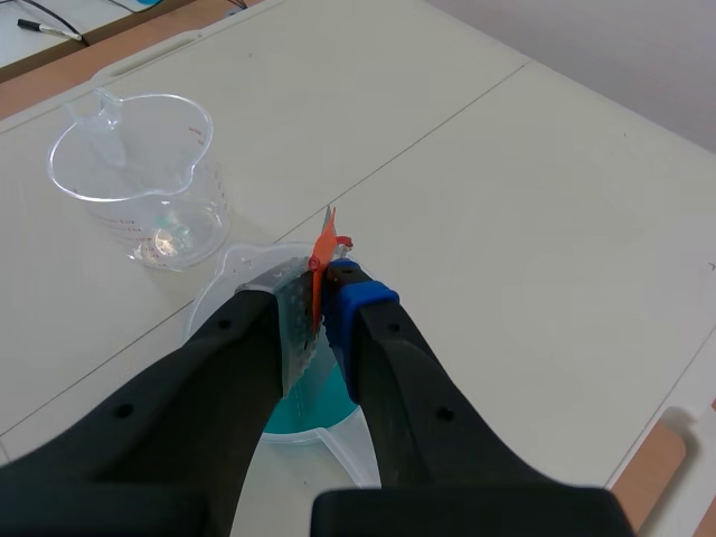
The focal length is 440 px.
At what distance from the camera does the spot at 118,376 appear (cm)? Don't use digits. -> Twenty-seven centimetres
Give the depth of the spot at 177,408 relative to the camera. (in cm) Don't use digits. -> Seven centimetres
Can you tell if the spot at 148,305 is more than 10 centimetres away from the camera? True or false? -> True
